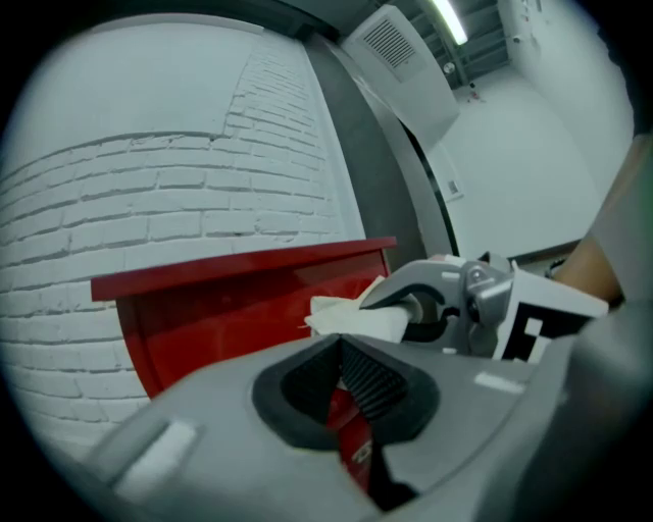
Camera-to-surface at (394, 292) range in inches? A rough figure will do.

6 in

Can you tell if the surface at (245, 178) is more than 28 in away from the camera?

no

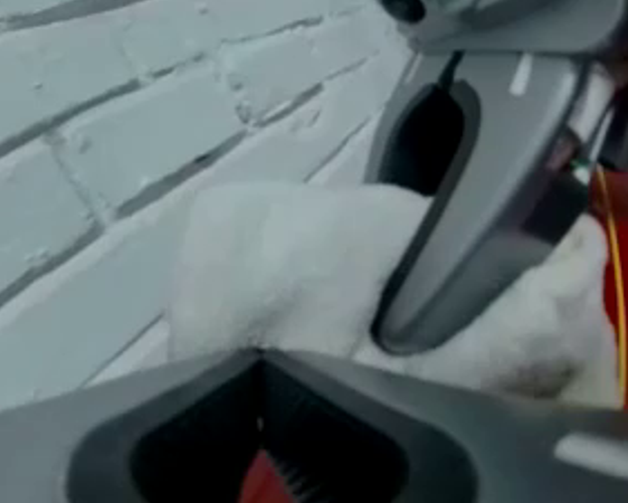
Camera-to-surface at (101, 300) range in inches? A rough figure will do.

7 in

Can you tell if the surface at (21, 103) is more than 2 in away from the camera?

yes

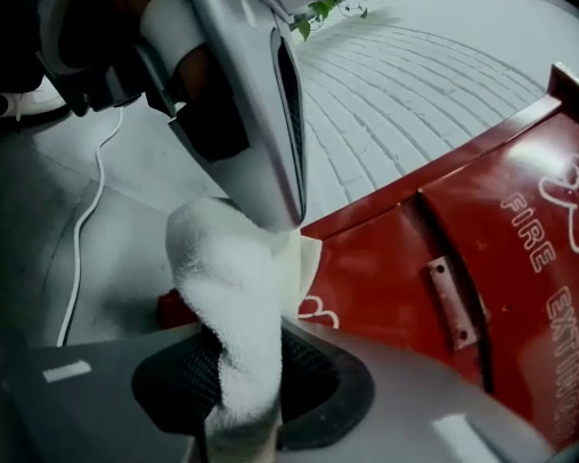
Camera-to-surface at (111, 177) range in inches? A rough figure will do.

8 in

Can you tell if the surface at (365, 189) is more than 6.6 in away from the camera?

yes

